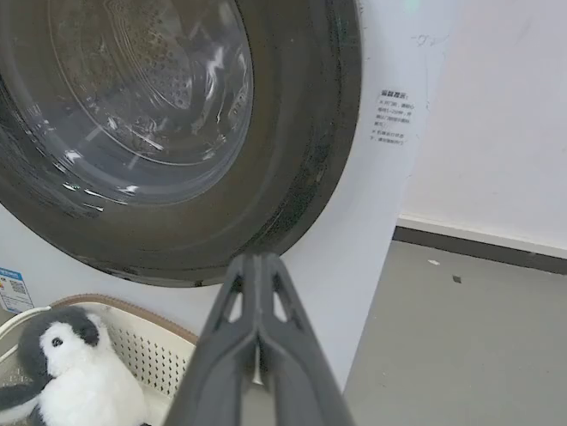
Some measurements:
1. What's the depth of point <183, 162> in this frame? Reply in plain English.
About 19.1 in from the camera.
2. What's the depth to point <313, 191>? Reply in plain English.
The depth is 15.1 in.
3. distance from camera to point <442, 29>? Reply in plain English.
Estimated at 13.4 in.
